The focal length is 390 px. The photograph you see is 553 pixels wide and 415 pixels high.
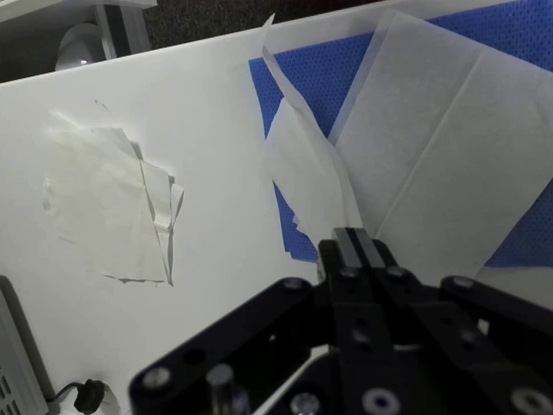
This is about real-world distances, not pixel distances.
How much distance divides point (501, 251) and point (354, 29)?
0.208 meters

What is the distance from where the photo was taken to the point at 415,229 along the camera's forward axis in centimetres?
33.0

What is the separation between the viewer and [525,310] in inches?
4.18

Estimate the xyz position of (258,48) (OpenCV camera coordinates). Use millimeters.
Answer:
(-15, -138, 341)

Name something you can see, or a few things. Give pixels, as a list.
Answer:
- held napkin [308, 172]

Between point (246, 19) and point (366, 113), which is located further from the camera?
point (246, 19)

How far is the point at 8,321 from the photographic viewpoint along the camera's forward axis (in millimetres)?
638

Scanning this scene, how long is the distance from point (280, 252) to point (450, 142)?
192mm

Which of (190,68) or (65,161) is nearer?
(190,68)

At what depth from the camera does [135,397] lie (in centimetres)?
7.9

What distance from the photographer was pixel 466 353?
8.4 cm

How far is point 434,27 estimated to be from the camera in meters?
0.276

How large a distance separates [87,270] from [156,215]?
177 mm

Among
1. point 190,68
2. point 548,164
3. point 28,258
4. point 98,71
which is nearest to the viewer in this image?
point 548,164

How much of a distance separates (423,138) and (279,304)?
0.237 m

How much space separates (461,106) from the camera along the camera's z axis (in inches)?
11.22

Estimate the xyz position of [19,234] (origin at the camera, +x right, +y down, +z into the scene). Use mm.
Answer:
(-386, 40, 590)

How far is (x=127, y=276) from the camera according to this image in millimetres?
518
